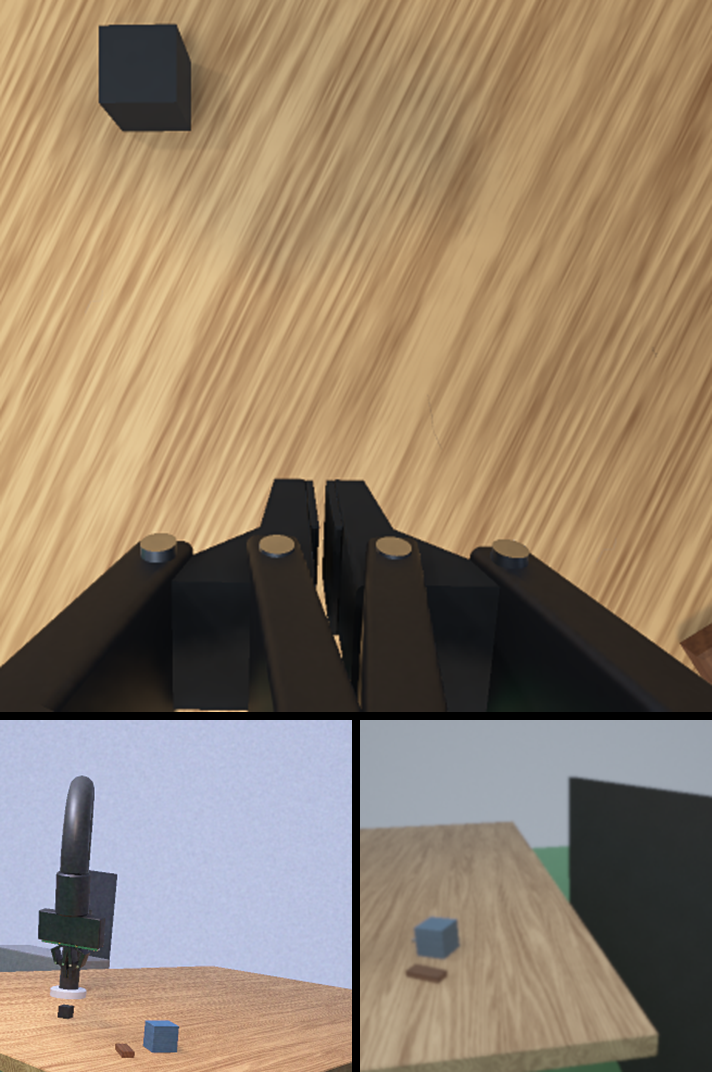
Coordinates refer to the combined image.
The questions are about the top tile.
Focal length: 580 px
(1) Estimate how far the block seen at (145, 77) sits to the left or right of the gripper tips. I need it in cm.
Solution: 4.8 cm left, roughly.
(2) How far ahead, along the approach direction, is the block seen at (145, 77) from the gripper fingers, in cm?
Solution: It's 10.1 cm.
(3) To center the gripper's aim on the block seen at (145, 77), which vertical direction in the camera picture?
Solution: Nudge it up.
